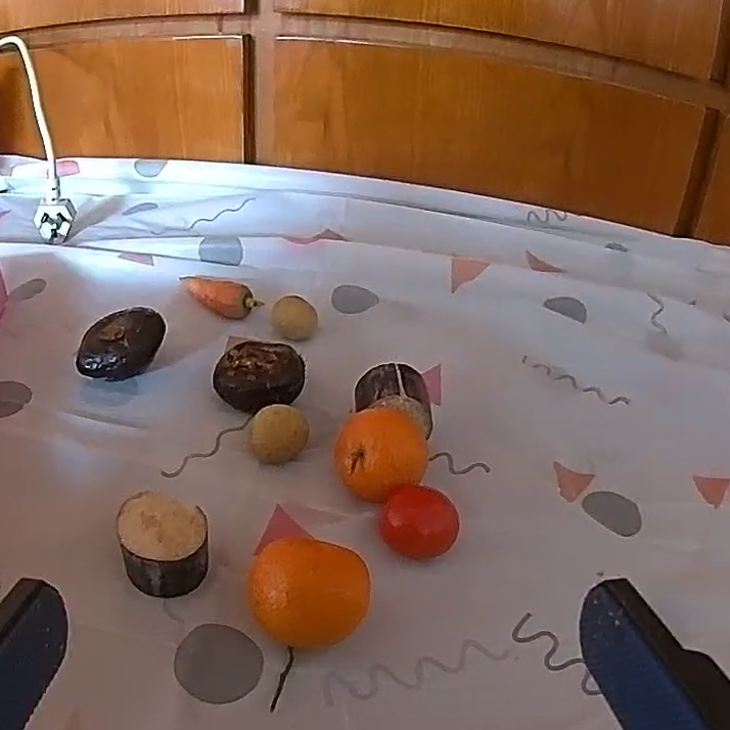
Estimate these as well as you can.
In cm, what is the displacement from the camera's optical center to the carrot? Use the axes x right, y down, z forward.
-6.3, -6.0, 37.0

